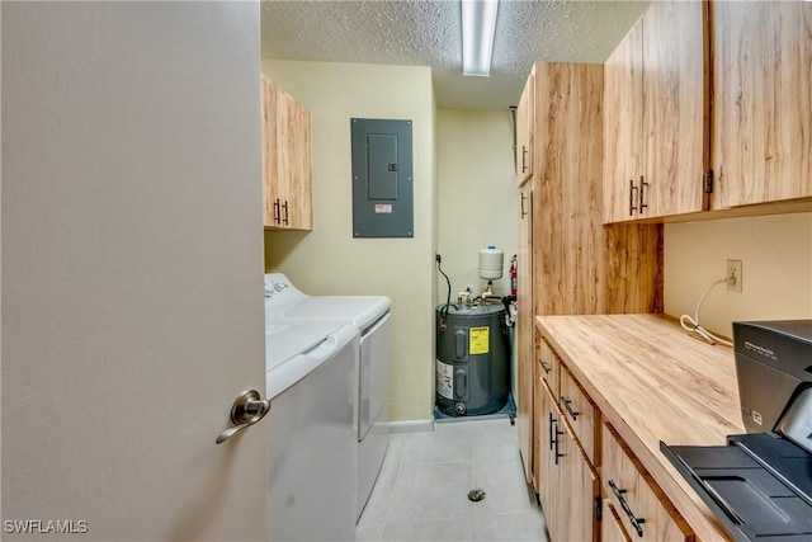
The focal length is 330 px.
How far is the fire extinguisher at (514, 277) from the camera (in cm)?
277.2
